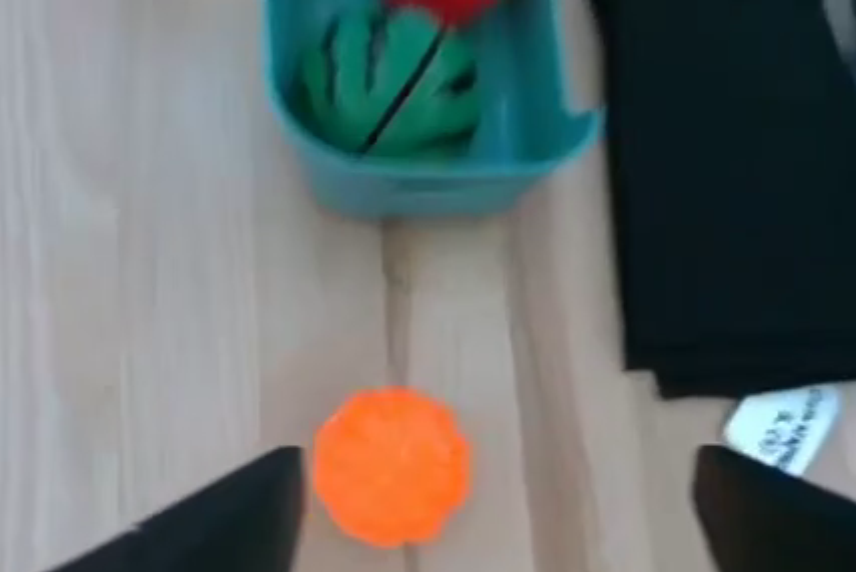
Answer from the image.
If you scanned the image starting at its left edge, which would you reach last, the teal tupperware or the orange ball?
the teal tupperware
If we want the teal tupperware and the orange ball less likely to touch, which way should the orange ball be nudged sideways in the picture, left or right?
left
